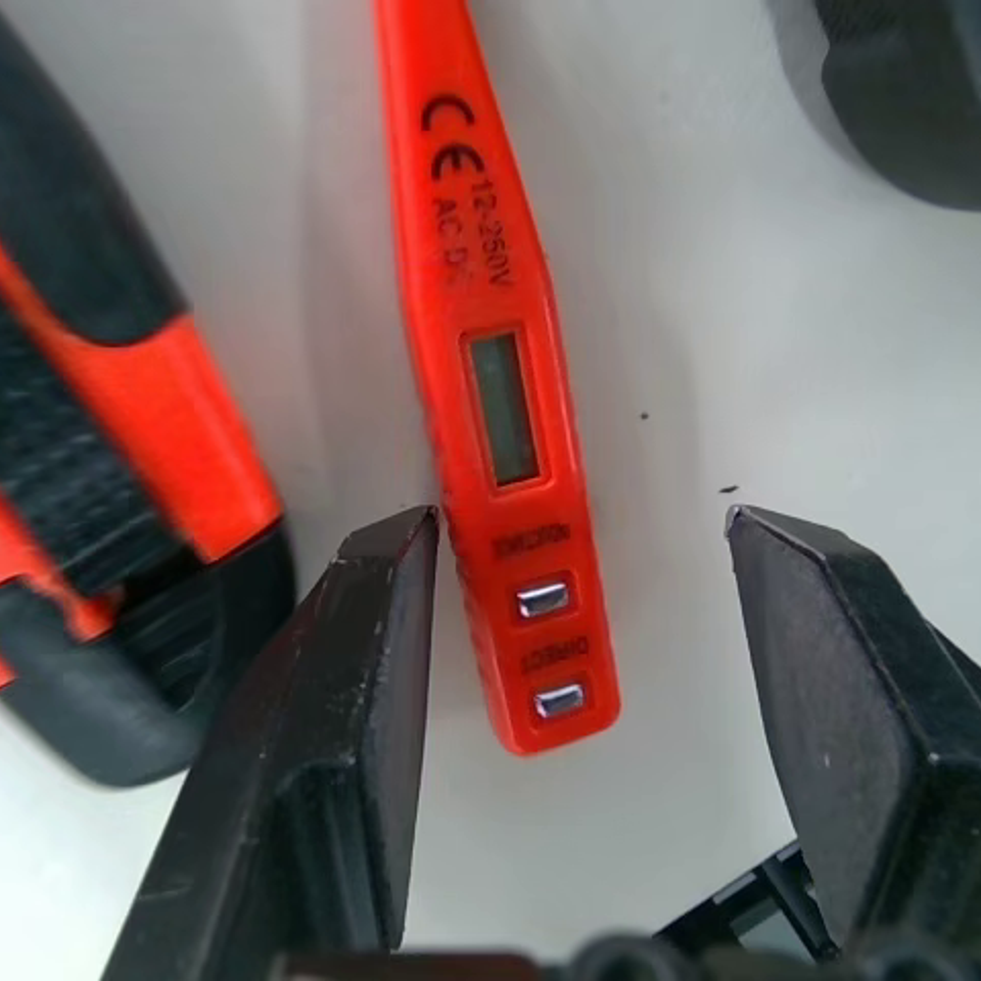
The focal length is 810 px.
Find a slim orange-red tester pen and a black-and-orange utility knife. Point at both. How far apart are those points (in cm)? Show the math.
Slim orange-red tester pen: at (499, 389), depth ≈ 9.0 cm
Black-and-orange utility knife: at (41, 440), depth ≈ 7.3 cm
Offset across the image ≈ 4.2 cm
Depth offset = 9.0 − 7.3 = 1.7 cm
Total distance = √(offset across the image² + depth offset²) = √(4.2² + 1.7²) = 4.5 cm
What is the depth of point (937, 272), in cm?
10.8
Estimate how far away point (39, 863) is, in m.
0.100
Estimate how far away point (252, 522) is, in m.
0.083
